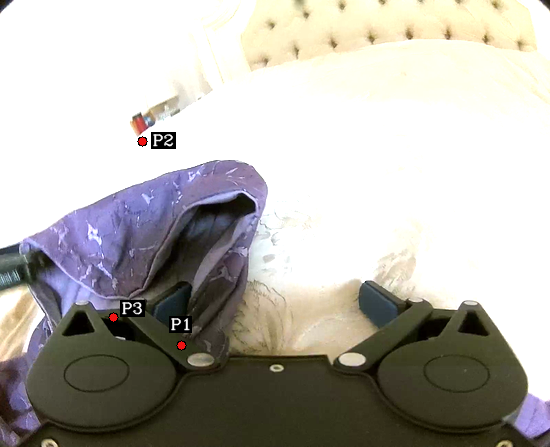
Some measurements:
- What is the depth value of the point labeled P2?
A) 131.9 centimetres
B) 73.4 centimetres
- B
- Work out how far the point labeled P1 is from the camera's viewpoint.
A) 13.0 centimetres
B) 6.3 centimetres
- B
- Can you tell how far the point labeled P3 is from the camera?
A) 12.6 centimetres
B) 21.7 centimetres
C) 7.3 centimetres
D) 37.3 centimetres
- C
